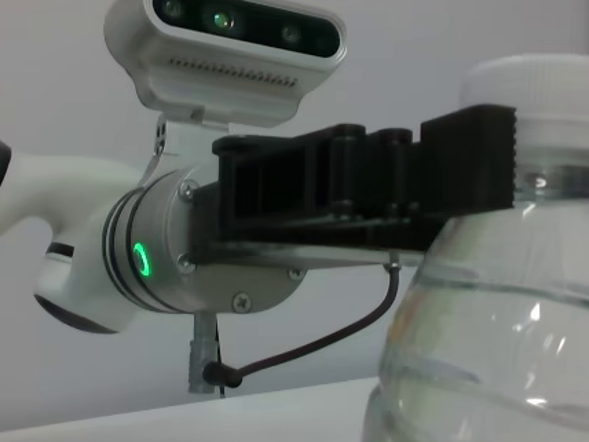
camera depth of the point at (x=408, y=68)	75.3 centimetres
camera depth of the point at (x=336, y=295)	78.3 centimetres
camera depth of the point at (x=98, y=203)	36.2 centimetres
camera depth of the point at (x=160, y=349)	76.1 centimetres
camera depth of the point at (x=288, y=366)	79.1 centimetres
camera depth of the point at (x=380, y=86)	75.2 centimetres
